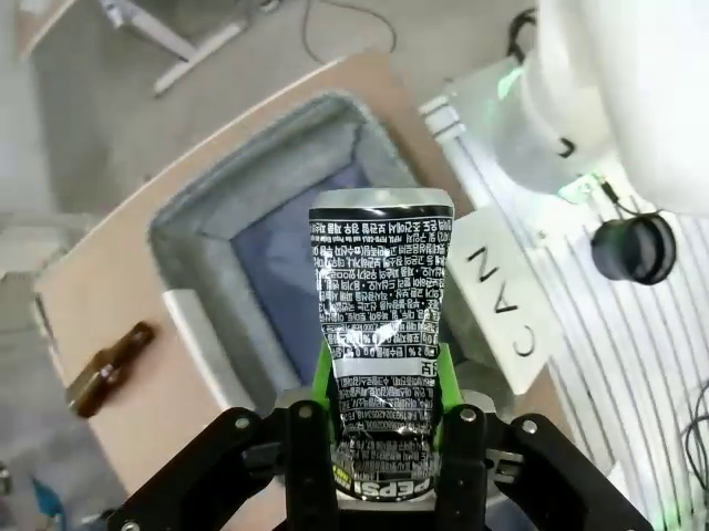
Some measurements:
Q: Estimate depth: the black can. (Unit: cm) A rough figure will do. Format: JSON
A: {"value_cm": 11}
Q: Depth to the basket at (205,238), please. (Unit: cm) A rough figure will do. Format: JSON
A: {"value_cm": 38}
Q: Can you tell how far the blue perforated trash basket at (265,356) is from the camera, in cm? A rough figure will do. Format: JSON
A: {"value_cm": null}
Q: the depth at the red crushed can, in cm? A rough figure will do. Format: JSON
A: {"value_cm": null}
